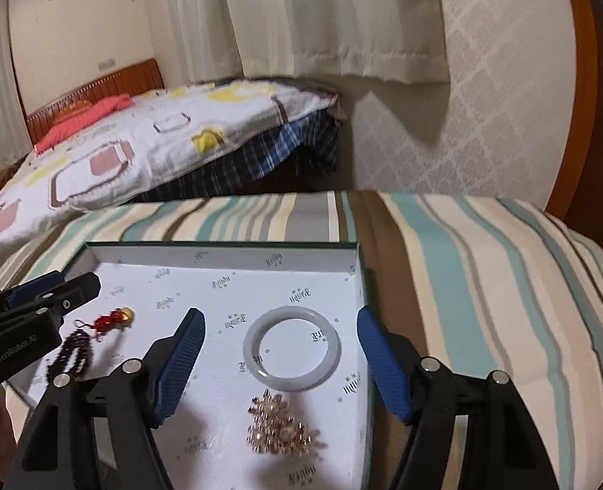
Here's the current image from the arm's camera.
Between the spot at pixel (131, 63) and the spot at pixel (474, 325), the more distant from the lens is the spot at pixel (131, 63).
The distance between the lens and the spot at pixel (356, 208) is 12.7 inches.
The estimated depth of the spot at pixel (350, 80) from the camera is 28.1 inches.
In this image, the depth of the spot at pixel (166, 376) is roughly 2.7 inches.
The real-world distance between the spot at pixel (350, 80) and the spot at pixel (474, 325) is approximately 31.1 inches.
In camera coordinates, the spot at pixel (239, 24) has a depth of 31.2 inches.
The picture puts the spot at pixel (406, 304) at a depth of 8.1 inches.
The Euclidean distance from the spot at pixel (166, 376) to the spot at pixel (356, 208) measures 11.4 inches.
